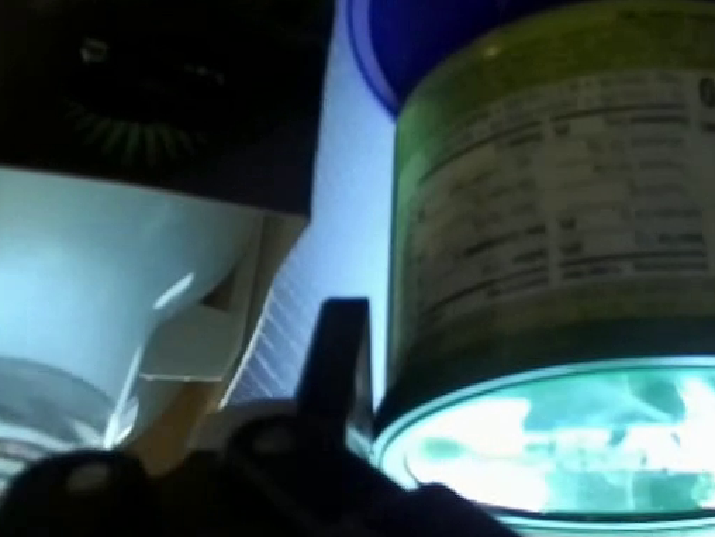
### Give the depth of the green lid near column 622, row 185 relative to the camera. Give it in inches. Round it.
5 in

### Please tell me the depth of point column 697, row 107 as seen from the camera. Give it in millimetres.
123 mm

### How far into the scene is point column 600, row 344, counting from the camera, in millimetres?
115 mm

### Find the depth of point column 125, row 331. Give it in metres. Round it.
0.16 m

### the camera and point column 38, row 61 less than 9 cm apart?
No

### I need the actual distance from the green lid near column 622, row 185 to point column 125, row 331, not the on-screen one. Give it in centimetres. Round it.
8 cm

